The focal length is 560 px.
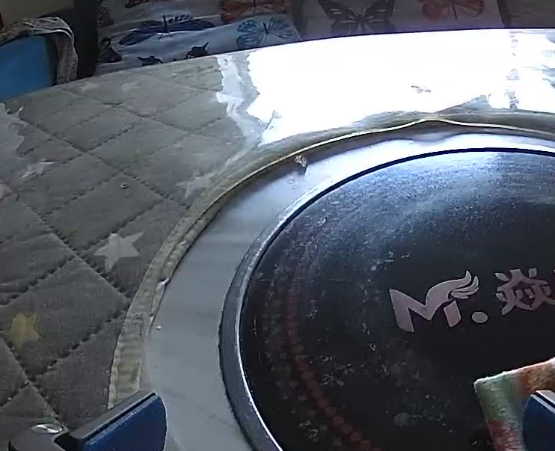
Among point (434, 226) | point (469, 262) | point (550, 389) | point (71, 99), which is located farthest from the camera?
point (71, 99)

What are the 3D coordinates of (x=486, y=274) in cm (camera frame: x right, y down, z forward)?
(8.3, 1.9, 21.0)

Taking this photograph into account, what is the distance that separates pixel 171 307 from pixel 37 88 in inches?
53.48

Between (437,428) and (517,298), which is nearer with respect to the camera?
(437,428)

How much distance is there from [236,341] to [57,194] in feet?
0.57

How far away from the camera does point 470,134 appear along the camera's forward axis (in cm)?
30.6

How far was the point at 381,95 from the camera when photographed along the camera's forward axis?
36.3 centimetres

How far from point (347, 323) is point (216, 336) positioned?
49mm

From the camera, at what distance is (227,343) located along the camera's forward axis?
20.1 cm

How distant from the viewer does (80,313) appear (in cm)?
22.3

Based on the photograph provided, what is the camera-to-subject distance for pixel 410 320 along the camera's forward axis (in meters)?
0.20

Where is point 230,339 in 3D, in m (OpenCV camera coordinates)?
(-0.018, 0.042, 0.201)

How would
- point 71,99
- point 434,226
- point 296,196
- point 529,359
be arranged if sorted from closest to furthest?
point 529,359, point 434,226, point 296,196, point 71,99

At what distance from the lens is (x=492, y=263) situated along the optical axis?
0.21m

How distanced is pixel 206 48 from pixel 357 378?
1401 millimetres

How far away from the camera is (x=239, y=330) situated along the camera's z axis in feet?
0.67

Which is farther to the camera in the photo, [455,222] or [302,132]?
[302,132]

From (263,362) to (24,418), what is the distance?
0.09 metres

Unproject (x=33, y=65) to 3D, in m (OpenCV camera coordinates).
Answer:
(-0.666, -0.434, 1.359)

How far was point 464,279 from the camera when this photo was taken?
21.0 centimetres

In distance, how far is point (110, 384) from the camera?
18.8 centimetres

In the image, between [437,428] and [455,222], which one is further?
[455,222]

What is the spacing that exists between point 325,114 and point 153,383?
0.702 ft
